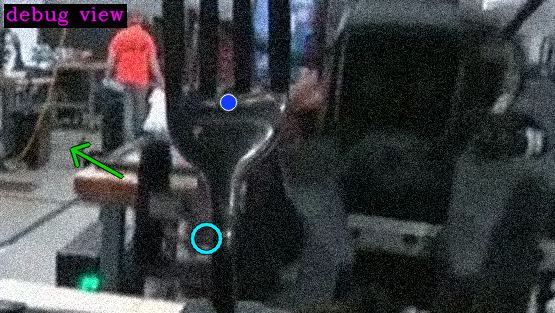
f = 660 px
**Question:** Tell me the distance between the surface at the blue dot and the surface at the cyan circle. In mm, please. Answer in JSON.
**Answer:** {"answer_mm": 144}

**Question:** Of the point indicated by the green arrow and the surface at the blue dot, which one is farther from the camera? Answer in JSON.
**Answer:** {"answer": "point indicated by the green arrow"}

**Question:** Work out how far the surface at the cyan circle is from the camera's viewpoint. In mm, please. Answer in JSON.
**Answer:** {"answer_mm": 261}

